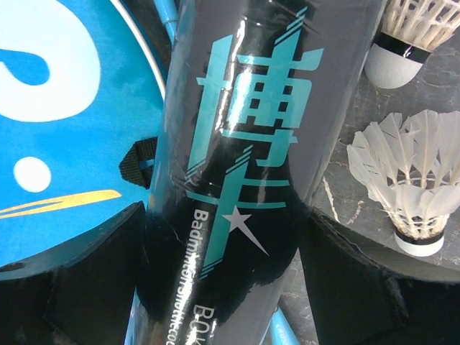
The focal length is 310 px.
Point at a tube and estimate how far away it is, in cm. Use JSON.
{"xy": [269, 55], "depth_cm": 8.6}
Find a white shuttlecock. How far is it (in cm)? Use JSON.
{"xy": [419, 162], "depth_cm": 18.5}
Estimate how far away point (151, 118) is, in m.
0.154
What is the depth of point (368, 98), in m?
0.180
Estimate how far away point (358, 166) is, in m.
0.172
